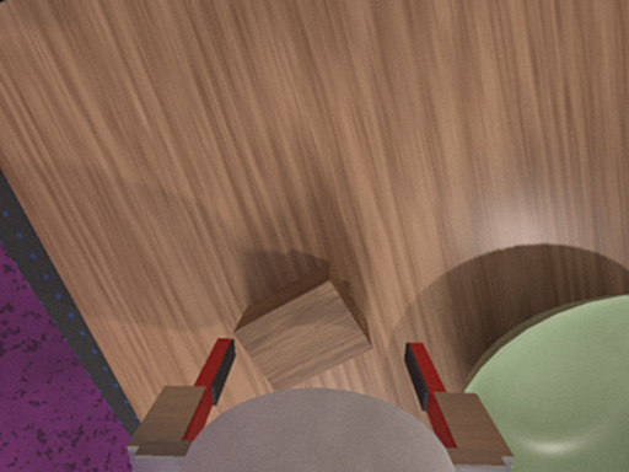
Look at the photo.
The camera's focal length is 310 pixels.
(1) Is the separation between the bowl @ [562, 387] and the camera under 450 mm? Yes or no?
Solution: Yes
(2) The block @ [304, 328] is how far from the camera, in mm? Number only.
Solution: 175
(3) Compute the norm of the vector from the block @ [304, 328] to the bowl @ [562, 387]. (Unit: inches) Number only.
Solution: 7.0
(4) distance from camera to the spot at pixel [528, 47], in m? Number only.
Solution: 0.160
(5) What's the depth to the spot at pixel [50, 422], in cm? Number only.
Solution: 37.4
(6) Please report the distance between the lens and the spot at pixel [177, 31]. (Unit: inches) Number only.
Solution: 6.6
